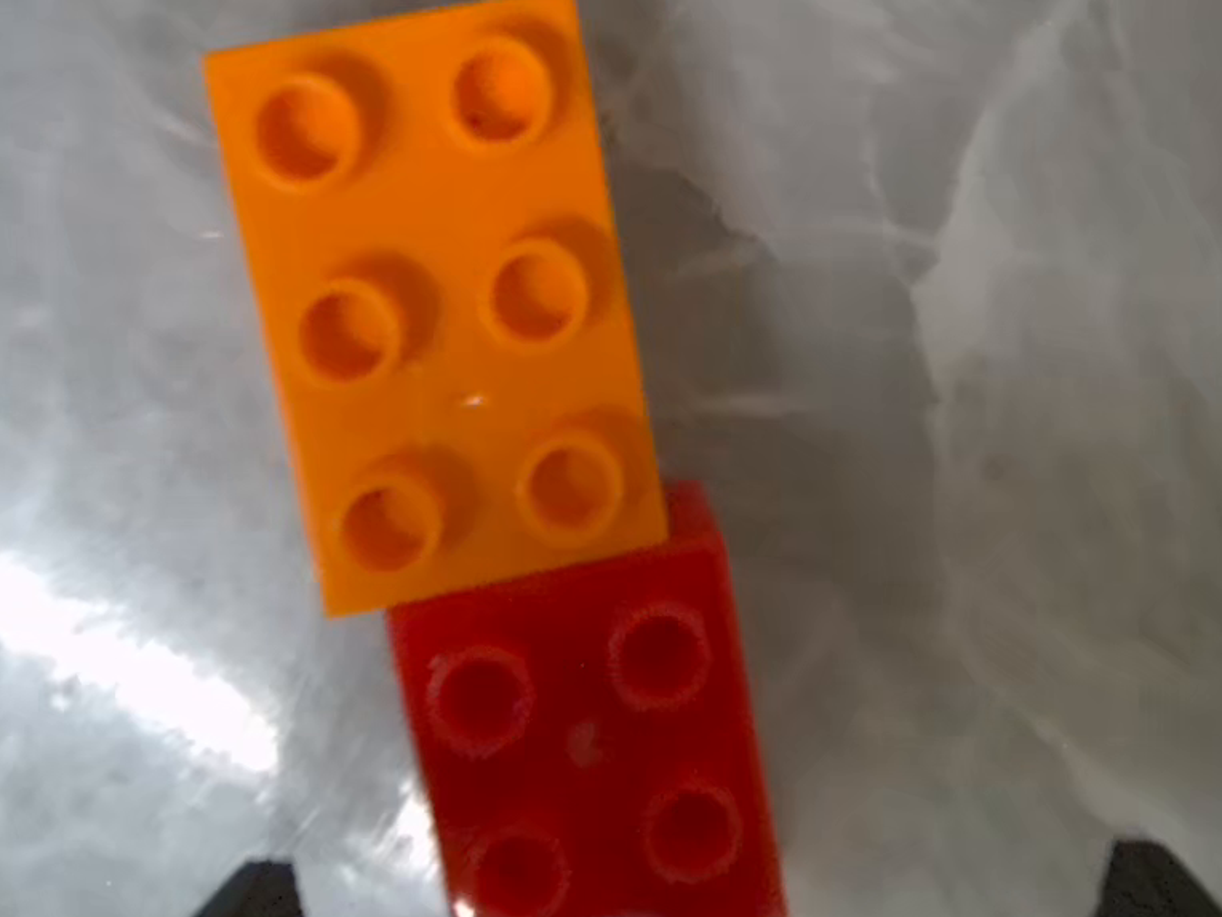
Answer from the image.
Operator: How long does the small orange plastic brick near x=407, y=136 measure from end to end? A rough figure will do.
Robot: Approx. 0.05 meters.
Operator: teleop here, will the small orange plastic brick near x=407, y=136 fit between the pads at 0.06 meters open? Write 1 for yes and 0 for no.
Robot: 1
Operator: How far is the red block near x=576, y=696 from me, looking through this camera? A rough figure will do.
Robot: Approx. 0.10 meters.
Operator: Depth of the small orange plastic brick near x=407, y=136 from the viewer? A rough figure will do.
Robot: Approx. 0.09 meters.
